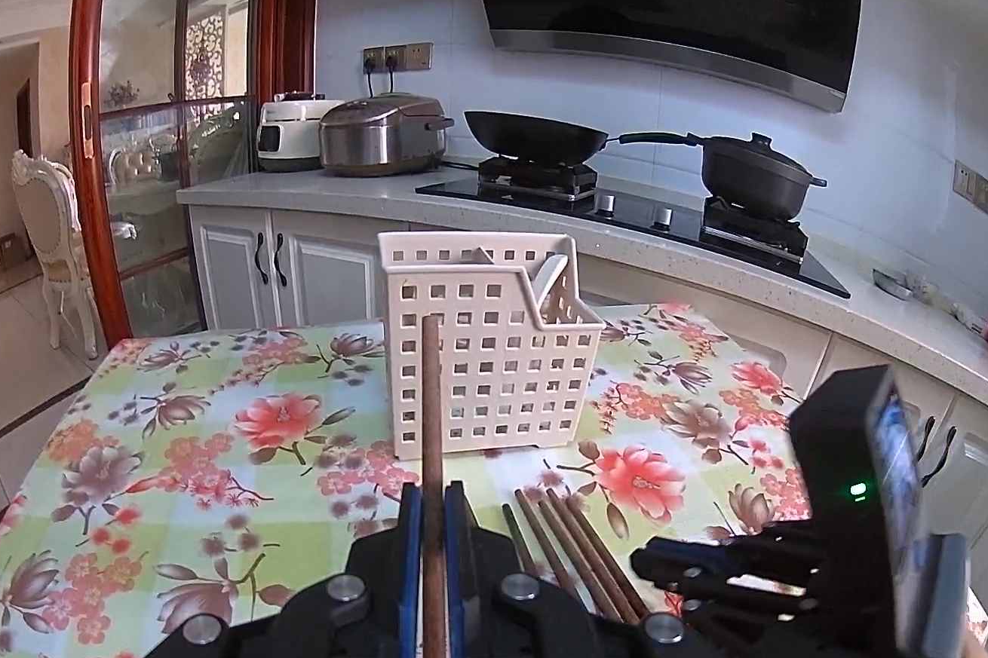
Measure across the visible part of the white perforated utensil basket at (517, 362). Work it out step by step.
True size ≈ 16.1 cm
Opposite edges: (488, 232), (502, 447)
Size in the image = √((502 - 488)² + (447 - 232)²) = 215 px
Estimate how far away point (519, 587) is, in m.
0.075
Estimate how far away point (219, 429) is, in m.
0.360
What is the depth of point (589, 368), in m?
0.318
